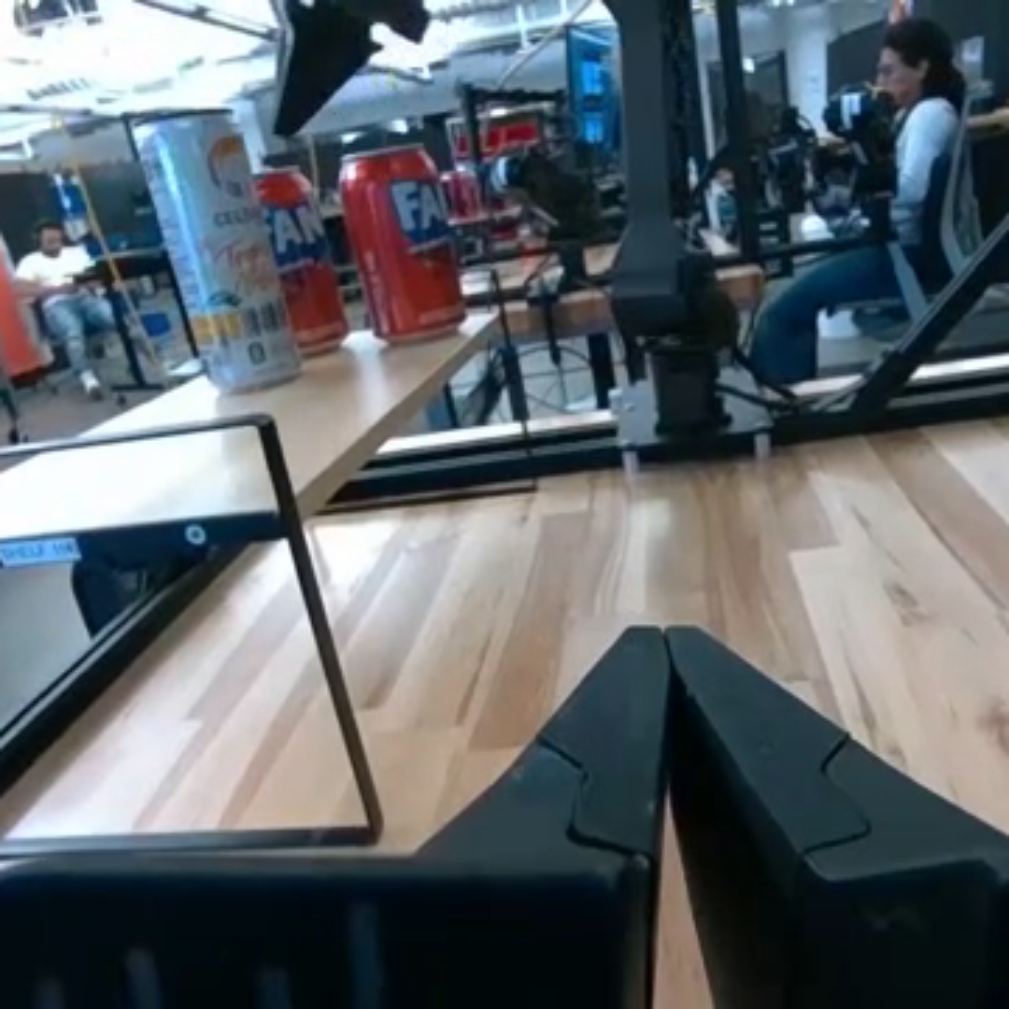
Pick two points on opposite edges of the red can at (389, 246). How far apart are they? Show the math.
True size ≈ 6.8 cm
Edges: (353, 256), (453, 231)
Apparent size = √((453 − 353)² + (256 − 231)²) = 103 px
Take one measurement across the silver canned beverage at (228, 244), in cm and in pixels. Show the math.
True size ≈ 5.5 cm
Edges: (172, 261), (267, 234)
Apparent size = √((267 − 172)² + (261 − 234)²) = 99 px
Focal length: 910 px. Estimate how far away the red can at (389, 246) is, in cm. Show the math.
Depth = focal length × true size / apparent size = 910 × 6.8 / 103 = 60.1 cm
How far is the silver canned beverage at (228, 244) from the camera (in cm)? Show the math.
Depth = focal length × true size / apparent size = 910 × 5.5 / 99 = 50.6 cm
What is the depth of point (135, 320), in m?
4.088
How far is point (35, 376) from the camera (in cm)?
398.4
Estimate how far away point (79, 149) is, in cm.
401.1
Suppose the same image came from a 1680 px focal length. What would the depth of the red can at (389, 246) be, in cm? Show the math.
Depth = focal length × true size / apparent size = 1680 × 6.8 / 103 = 110.9 cm
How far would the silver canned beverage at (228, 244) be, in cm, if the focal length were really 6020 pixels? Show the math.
Depth = focal length × true size / apparent size = 6020 × 5.5 / 99 = 334.4 cm
